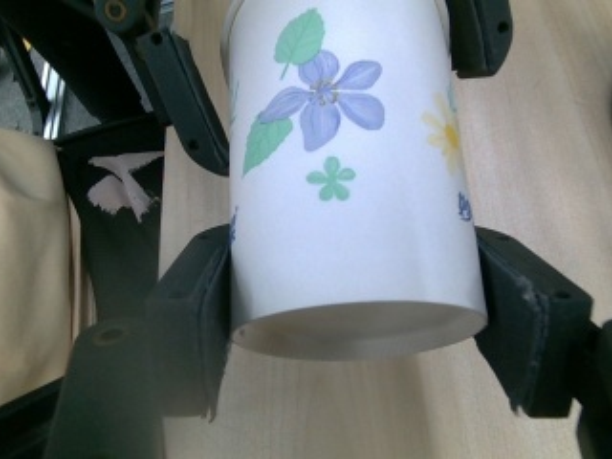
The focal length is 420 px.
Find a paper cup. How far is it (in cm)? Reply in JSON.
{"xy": [356, 285], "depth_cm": 6.6}
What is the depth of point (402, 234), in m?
0.069
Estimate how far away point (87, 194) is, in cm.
29.8
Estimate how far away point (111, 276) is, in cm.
26.6
